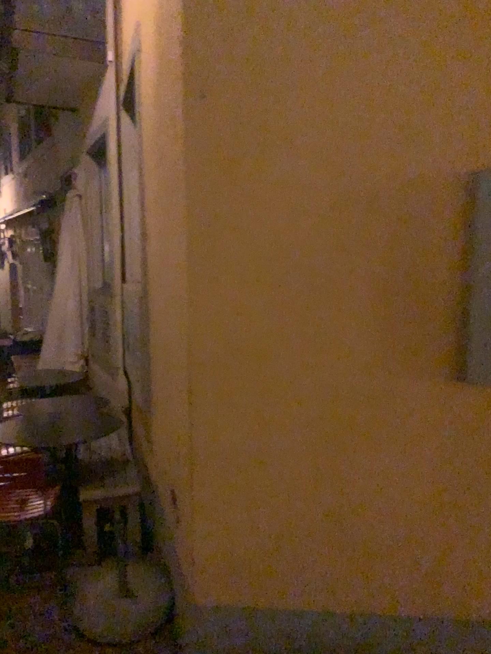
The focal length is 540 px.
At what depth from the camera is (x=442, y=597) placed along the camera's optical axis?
78.1 inches

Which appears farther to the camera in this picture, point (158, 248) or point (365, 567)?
point (158, 248)

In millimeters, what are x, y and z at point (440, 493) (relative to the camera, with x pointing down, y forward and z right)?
(621, 1939, 700)

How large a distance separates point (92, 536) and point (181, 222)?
214 cm

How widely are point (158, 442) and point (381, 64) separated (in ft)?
7.01

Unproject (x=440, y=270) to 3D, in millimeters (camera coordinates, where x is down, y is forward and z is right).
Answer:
(-167, 1842, 665)

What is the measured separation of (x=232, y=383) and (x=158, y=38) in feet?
6.22

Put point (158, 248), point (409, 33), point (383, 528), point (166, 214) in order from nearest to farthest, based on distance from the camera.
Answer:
point (409, 33), point (383, 528), point (166, 214), point (158, 248)

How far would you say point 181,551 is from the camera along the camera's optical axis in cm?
241

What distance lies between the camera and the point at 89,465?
3578mm

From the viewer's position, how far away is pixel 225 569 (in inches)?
80.8

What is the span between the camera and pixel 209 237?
6.22 feet

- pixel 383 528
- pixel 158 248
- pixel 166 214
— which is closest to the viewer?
pixel 383 528

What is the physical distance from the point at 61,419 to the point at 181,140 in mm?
2412

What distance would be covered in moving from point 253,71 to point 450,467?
1531 mm

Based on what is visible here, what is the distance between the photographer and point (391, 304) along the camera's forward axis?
1.87 metres

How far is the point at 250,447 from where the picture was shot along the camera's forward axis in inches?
78.0

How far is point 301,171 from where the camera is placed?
6.04 ft

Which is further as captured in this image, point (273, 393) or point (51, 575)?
point (51, 575)

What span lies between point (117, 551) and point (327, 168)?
7.99 ft

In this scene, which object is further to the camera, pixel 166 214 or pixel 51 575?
pixel 51 575

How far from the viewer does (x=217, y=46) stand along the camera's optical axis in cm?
181

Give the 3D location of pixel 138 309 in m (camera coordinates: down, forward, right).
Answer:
(-0.06, 3.28, -0.64)
